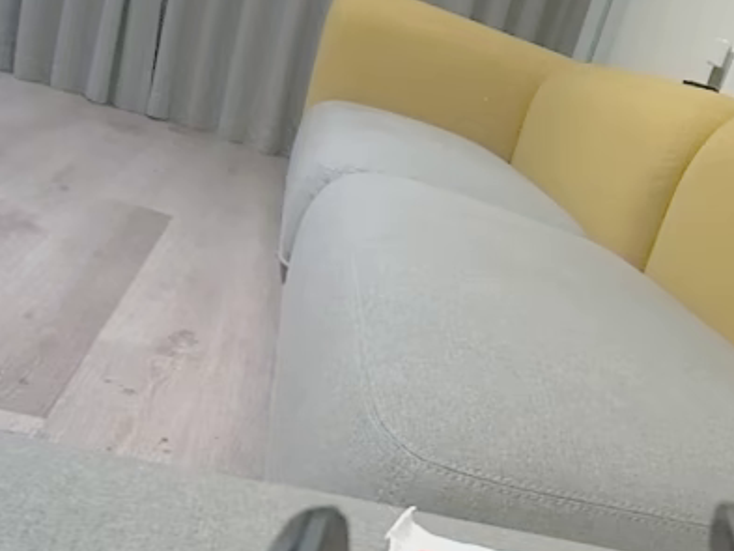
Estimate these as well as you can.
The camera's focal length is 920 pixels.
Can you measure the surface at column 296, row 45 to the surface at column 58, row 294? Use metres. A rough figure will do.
around 2.18 metres
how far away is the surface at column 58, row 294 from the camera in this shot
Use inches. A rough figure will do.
around 65 inches
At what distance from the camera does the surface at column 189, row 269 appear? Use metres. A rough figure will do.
around 1.99 metres
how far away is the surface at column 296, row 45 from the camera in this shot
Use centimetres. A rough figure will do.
around 364 centimetres
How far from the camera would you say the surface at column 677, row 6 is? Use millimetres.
around 2753 millimetres
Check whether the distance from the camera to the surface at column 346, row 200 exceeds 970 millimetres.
yes
